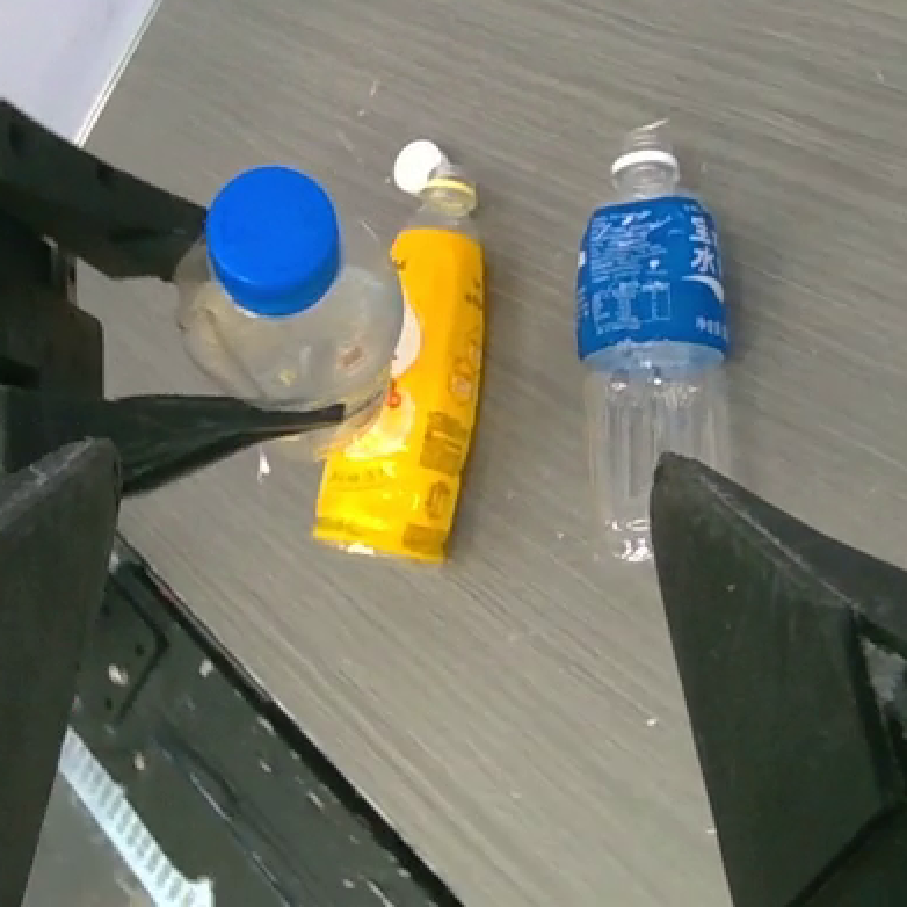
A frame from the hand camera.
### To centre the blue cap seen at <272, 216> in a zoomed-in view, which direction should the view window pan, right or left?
left

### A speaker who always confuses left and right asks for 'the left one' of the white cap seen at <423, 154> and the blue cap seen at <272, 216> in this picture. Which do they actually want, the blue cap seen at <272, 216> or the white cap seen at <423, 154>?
the white cap

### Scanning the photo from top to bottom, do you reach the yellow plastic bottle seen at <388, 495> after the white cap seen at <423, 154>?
yes

